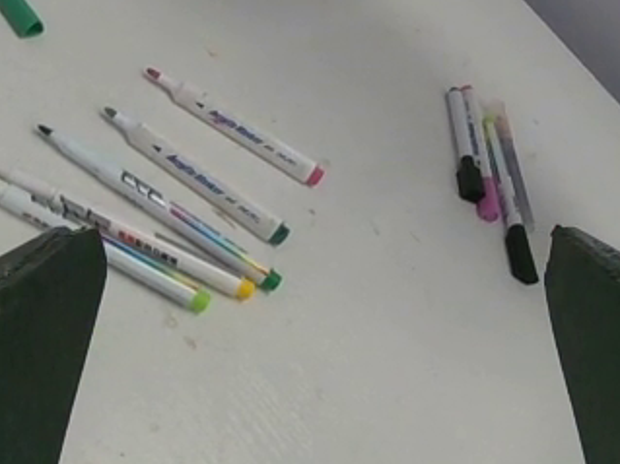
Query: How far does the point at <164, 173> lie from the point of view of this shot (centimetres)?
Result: Roughly 38.2 centimetres.
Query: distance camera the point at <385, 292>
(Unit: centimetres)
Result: Somewhere near 42.0 centimetres.
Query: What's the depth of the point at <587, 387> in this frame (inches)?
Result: Around 5.0 inches.
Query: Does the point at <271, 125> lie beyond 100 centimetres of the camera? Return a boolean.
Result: False
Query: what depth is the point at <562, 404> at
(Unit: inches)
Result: Around 17.6 inches.
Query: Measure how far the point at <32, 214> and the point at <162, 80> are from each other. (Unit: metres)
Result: It's about 0.119 metres.
